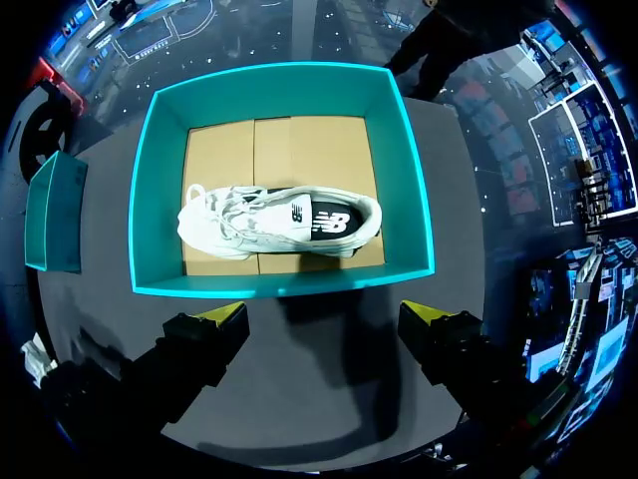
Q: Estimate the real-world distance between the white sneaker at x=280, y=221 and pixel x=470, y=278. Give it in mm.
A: Roughly 419 millimeters.
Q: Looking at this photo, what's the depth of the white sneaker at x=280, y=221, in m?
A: I'd say 0.240 meters.
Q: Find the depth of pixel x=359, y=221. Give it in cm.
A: About 30.1 centimeters from the camera.
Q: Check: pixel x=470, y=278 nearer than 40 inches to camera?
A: Yes.
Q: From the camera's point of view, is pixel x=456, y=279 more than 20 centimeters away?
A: Yes.
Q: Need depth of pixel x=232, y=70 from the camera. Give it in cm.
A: Somewhere near 21.5 centimeters.
